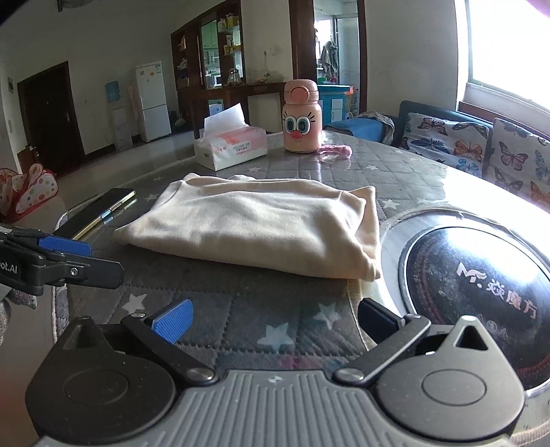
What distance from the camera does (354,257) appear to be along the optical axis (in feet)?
0.638

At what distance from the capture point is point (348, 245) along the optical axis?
201 mm

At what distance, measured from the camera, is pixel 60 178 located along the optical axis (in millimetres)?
3165

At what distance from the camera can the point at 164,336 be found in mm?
96

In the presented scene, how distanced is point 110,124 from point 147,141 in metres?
0.896

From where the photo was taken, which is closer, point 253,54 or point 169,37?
point 253,54

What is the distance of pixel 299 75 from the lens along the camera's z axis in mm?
2259

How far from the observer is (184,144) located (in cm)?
346.7

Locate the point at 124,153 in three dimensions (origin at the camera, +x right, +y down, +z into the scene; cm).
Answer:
(-254.0, -145.2, 364.0)

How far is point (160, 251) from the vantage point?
0.808 ft

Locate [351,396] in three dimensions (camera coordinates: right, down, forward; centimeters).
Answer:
(1.7, 3.5, 4.7)

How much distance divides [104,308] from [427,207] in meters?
0.402

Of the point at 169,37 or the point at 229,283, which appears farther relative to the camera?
the point at 169,37

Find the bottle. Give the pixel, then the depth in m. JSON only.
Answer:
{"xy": [301, 117], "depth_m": 0.452}

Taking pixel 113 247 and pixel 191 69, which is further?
pixel 191 69

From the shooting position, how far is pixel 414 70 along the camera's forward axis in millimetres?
1410

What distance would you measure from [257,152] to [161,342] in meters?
0.455

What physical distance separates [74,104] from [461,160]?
532.7cm
